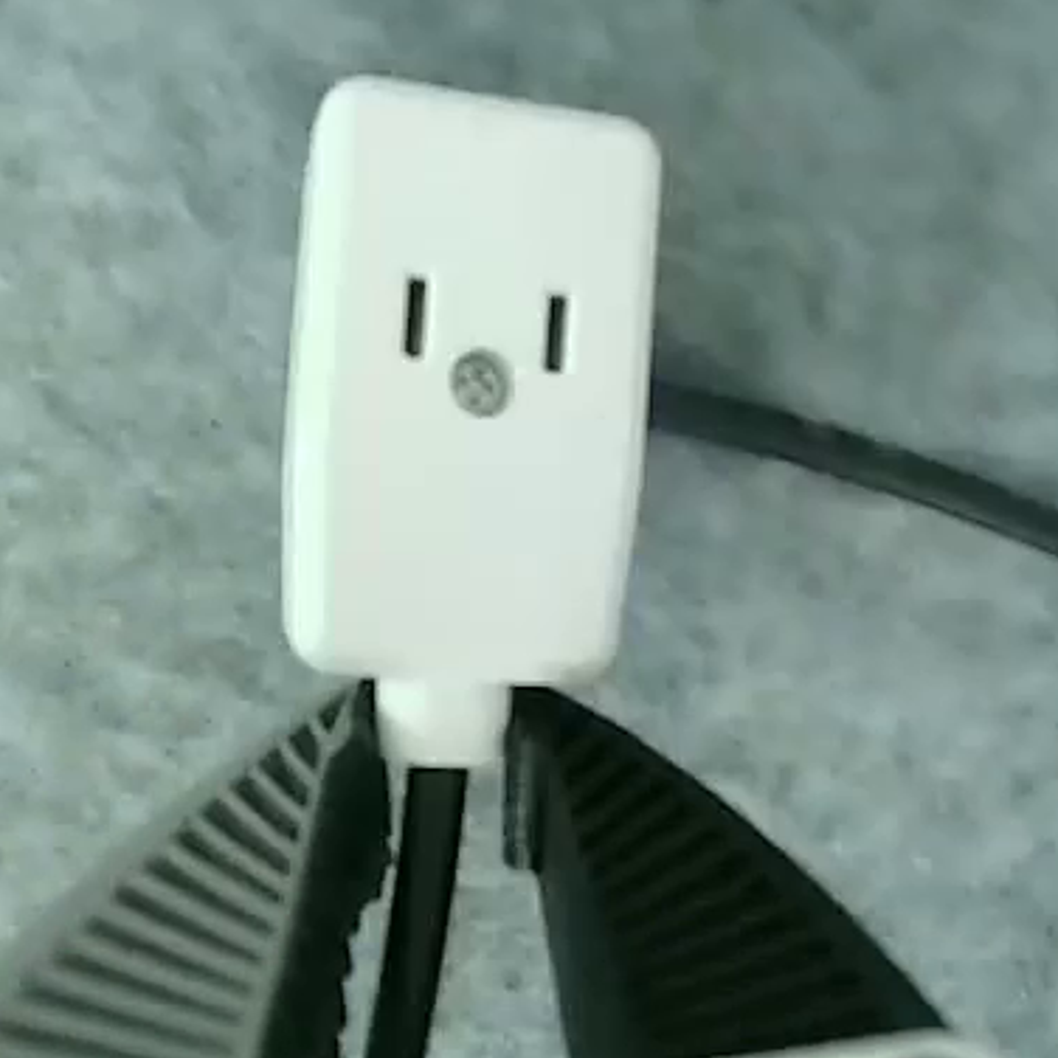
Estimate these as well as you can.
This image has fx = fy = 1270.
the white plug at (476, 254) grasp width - 2.9 cm.
